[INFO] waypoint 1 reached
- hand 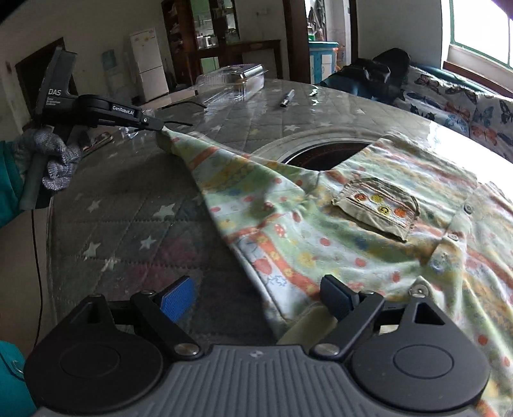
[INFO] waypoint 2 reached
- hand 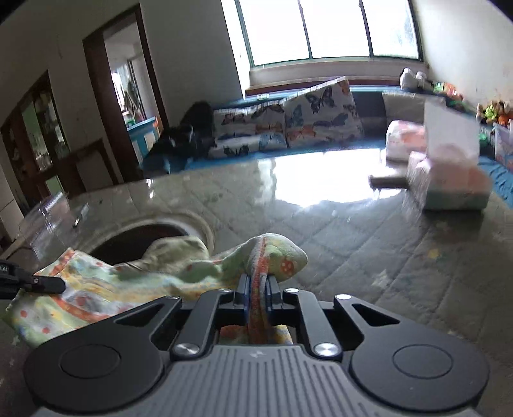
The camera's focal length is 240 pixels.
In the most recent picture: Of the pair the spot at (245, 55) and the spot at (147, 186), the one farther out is the spot at (245, 55).
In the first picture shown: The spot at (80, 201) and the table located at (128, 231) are 5.9 inches apart.
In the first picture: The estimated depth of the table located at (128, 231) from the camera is 8.8 inches.
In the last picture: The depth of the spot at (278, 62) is 87.2 inches.
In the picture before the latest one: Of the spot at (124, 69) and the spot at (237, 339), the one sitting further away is the spot at (124, 69).
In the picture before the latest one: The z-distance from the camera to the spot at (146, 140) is 16.0 inches.
